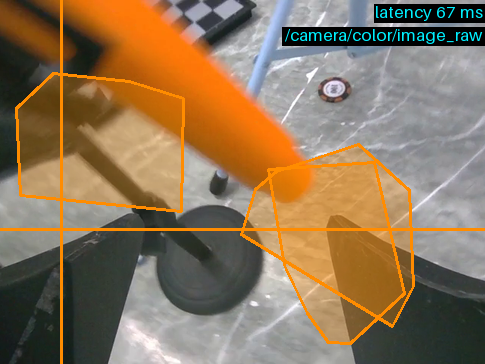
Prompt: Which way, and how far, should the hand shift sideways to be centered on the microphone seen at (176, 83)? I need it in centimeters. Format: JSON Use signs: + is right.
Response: {"right_cm": -1.6}

